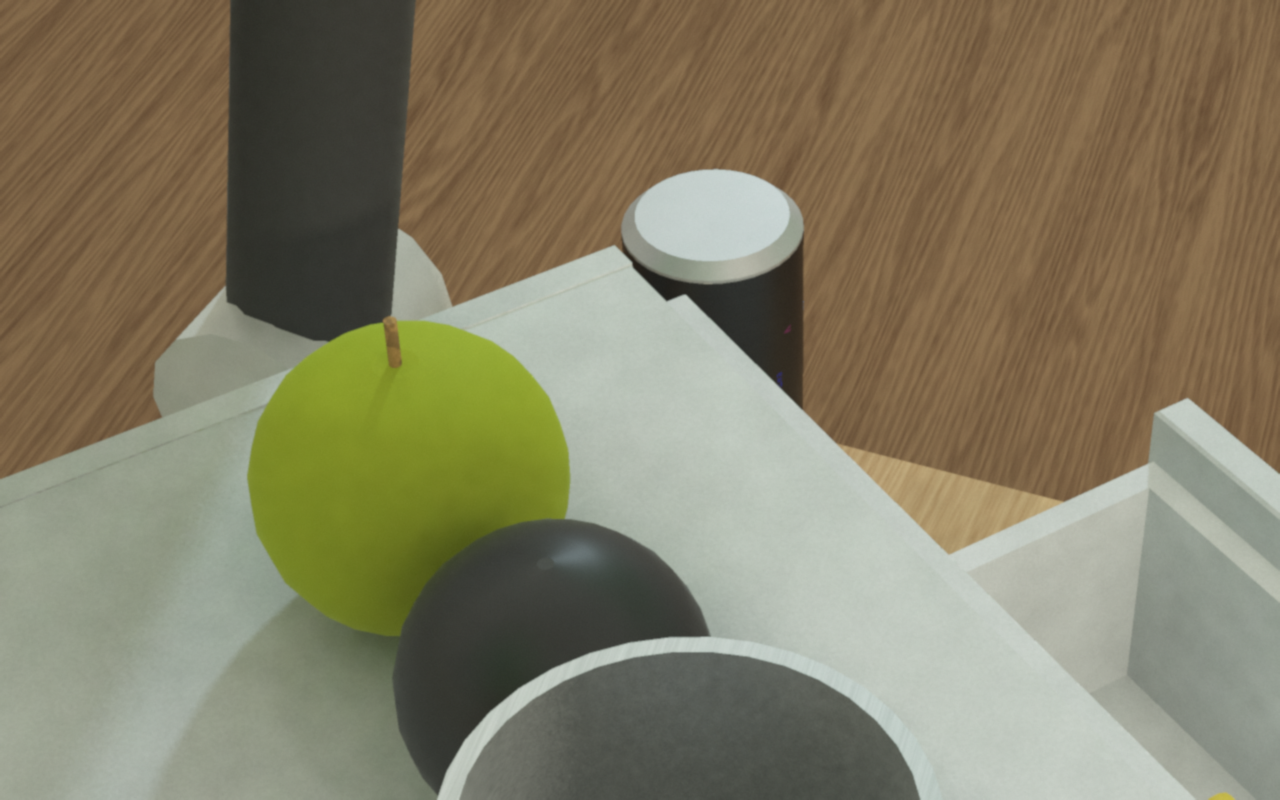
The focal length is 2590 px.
Distance of the point at <1075, 212> from the lens?
Roughly 80.3 inches

Camera-wise, the point at <1075, 232> or the point at <993, 648>, which is closer?
The point at <993, 648>

Compute the norm of the vector from the point at <360, 373> to the point at <993, 648>.
Roughly 5.2 inches

